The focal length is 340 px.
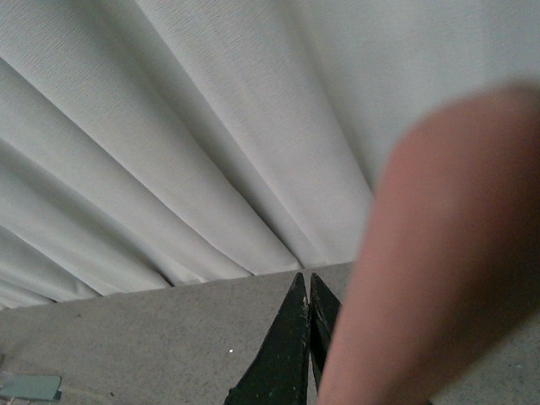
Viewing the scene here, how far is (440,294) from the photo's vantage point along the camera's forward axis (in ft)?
0.340

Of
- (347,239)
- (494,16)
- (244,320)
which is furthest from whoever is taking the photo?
(244,320)

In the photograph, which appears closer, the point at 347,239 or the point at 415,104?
the point at 415,104

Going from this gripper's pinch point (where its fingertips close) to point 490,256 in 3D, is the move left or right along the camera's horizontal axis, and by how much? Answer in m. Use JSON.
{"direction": "right", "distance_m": 0.062}

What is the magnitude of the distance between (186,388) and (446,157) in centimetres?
47.7

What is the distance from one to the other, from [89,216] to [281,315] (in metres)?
0.518

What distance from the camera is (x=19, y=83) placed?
0.294 m

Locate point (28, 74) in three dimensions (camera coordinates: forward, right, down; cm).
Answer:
(25.9, -18.9, -10.3)

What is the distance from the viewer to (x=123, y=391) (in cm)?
51.9

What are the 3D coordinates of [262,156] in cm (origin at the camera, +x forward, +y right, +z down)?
(30.8, -0.7, -4.6)

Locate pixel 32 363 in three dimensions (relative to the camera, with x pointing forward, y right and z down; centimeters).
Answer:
(68.4, -48.9, 32.3)

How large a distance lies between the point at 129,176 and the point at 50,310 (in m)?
0.591

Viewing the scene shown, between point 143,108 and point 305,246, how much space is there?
0.271m

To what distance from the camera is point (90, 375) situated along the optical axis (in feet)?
1.889

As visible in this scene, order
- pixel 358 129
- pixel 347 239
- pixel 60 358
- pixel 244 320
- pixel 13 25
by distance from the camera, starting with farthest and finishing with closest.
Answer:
pixel 60 358 → pixel 244 320 → pixel 347 239 → pixel 358 129 → pixel 13 25

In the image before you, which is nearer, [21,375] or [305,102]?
[305,102]

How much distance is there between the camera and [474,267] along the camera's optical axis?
10.6 centimetres

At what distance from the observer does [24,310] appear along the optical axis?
0.830m

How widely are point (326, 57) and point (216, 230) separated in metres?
0.235

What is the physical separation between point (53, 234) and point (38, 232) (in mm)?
21

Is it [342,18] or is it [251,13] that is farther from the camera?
[342,18]

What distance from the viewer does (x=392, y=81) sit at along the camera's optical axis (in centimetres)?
27.8

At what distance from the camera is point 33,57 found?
25.0 centimetres

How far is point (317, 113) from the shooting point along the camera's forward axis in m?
0.282

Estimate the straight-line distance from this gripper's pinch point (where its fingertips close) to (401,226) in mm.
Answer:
43

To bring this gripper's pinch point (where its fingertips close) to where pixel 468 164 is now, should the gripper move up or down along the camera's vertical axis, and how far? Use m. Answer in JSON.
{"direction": "up", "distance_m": 0.037}

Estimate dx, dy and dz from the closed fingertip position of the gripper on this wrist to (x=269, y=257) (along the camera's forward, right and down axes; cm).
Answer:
(37.1, -0.9, 5.0)
